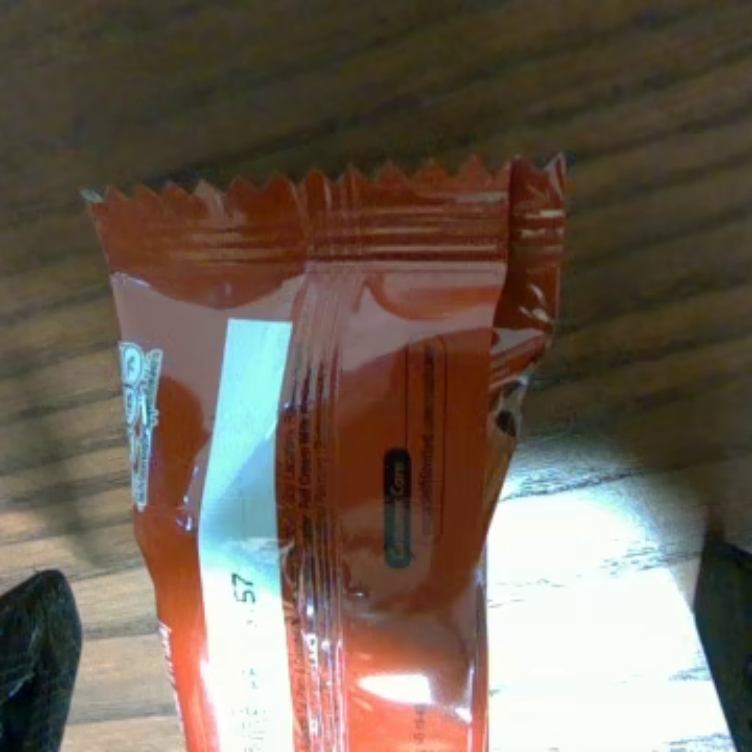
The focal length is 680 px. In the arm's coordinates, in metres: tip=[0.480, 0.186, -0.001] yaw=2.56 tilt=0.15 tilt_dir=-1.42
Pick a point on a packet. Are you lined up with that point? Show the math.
Packet: pixel (337, 301)
Spot straight below the gripper: (368, 622)
Gap right in the picture ≈ -0.001 m
Gap up in the picture ≈ 0.049 m
Picture right, in the arm's axes = (cos(yaw), sin(yaw)) = (cos(2.56), sin(2.56)) = (-0.836, 0.549)
Picture up, in the arm's axes = (-sin(yaw), cos(yaw)) = (-0.549, -0.836)
Move = gap right · picture right + gap up · picture up = -0.001 · (-0.836, 0.549) + 0.049 · (-0.549, -0.836) = (-0.026, -0.042) m
Target = tip + move = (0.480, 0.186) + (-0.026, -0.042) = (0.454, 0.144) m
Length of the move = √((-0.026)² + (-0.042)²) = 0.049 m
Lined up (within 0.02 m)? 0.049 ≥ 0.02, so no
